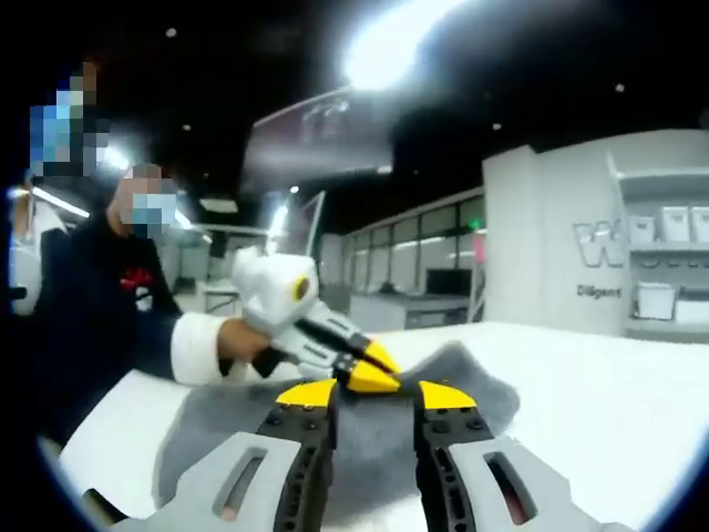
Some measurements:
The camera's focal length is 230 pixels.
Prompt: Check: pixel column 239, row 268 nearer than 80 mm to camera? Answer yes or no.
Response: no

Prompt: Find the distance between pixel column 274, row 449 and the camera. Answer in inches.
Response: approximately 1.9 in

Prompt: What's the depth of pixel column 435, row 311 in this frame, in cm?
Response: approximately 236.5 cm

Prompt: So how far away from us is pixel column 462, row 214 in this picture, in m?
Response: approximately 3.697 m

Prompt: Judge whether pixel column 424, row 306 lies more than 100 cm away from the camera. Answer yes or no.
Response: yes

